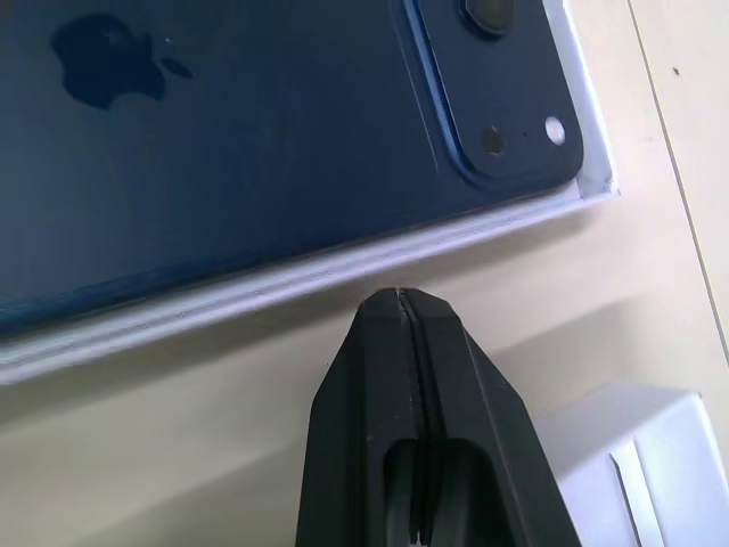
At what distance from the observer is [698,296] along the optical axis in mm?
185

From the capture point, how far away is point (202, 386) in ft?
0.329

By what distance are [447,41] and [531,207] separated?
5.0 centimetres

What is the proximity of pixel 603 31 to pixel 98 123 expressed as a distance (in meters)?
0.188

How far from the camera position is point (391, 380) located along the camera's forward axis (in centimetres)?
6.5

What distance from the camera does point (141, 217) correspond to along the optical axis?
8.1cm

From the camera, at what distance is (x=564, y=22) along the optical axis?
5.66 inches

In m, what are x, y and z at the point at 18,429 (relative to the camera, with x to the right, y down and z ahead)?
(-0.066, 0.030, 0.087)

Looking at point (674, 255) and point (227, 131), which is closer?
point (227, 131)

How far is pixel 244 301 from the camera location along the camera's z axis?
0.092 metres

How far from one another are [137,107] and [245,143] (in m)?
0.021

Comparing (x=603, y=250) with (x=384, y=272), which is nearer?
(x=384, y=272)

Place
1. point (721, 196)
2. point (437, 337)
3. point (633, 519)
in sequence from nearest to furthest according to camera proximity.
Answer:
1. point (437, 337)
2. point (633, 519)
3. point (721, 196)

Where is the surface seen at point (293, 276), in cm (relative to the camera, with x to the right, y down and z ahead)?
(-1.4, 0.1, 9.5)

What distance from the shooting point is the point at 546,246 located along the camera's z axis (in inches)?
5.89

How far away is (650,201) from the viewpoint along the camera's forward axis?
0.179 metres

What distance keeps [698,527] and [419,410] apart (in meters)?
0.134

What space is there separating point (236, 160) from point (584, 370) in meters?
0.130

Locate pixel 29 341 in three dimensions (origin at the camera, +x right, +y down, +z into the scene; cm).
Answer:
(-5.9, 1.2, 7.9)

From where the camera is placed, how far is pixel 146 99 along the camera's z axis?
0.277 ft

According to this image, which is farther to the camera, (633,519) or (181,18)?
(633,519)

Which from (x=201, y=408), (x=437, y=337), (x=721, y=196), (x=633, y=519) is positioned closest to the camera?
(x=437, y=337)

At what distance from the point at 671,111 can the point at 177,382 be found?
22.2 cm
